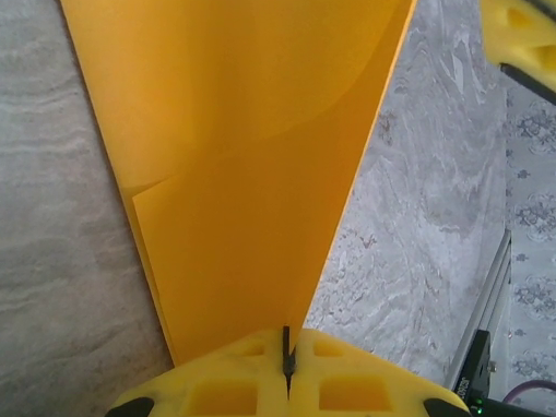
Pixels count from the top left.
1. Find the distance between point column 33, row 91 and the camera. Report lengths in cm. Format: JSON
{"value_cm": 6.3}
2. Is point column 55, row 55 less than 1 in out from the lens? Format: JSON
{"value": false}
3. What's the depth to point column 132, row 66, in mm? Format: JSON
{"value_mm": 73}
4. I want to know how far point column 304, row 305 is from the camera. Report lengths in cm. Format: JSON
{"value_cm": 9.1}
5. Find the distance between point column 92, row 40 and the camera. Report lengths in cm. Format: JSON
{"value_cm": 6.8}
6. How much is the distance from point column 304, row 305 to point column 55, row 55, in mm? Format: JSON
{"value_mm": 65}
